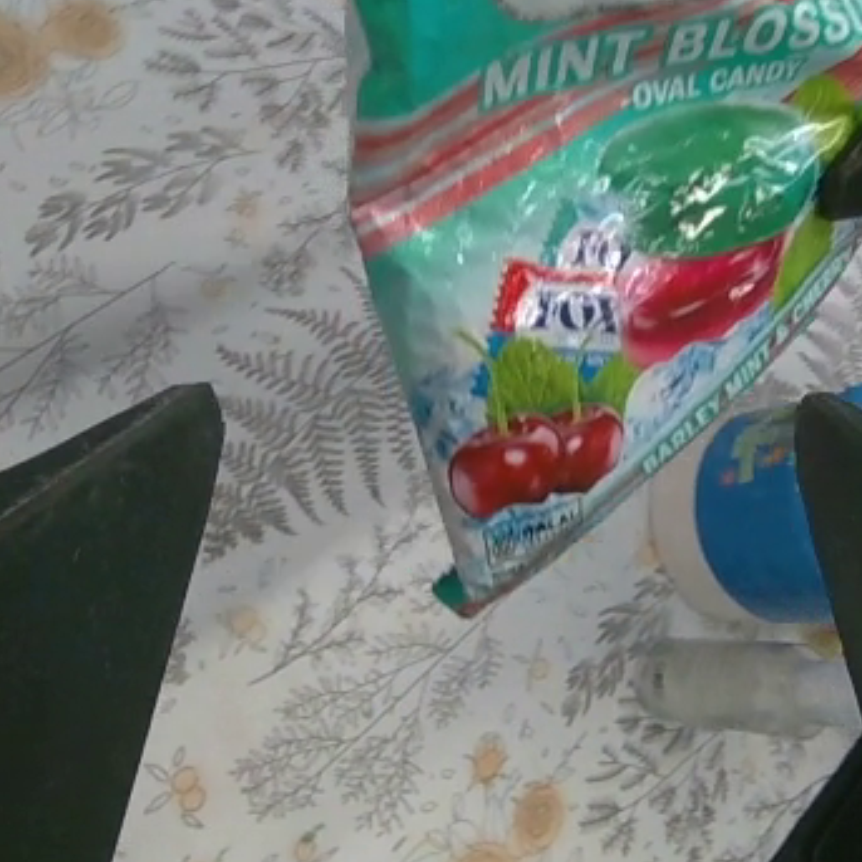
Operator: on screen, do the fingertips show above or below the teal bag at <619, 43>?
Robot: below
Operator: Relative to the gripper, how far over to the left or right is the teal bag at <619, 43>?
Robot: right by 2.0 centimetres
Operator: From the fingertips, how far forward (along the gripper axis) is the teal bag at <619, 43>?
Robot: 6.4 centimetres
